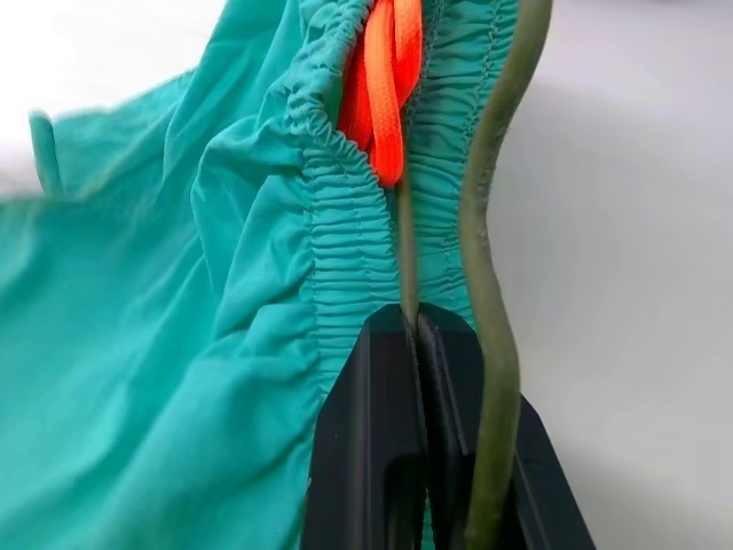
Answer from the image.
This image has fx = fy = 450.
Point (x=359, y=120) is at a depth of 0.105 meters.
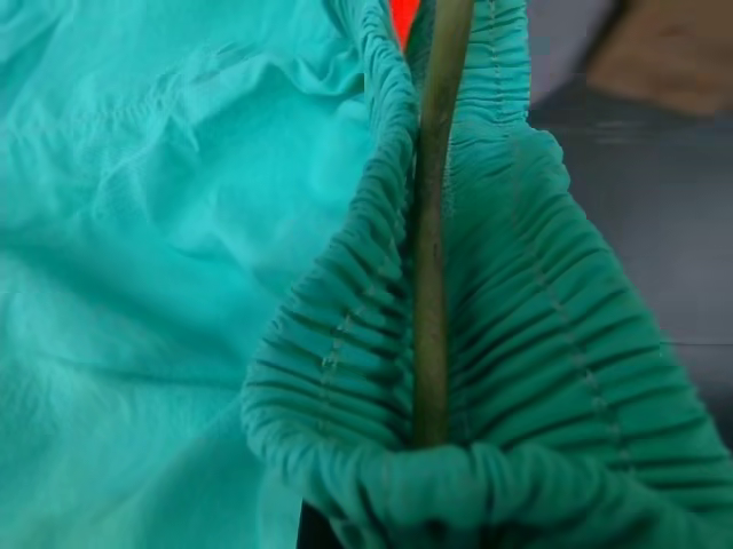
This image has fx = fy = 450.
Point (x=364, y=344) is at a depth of 0.076 meters.
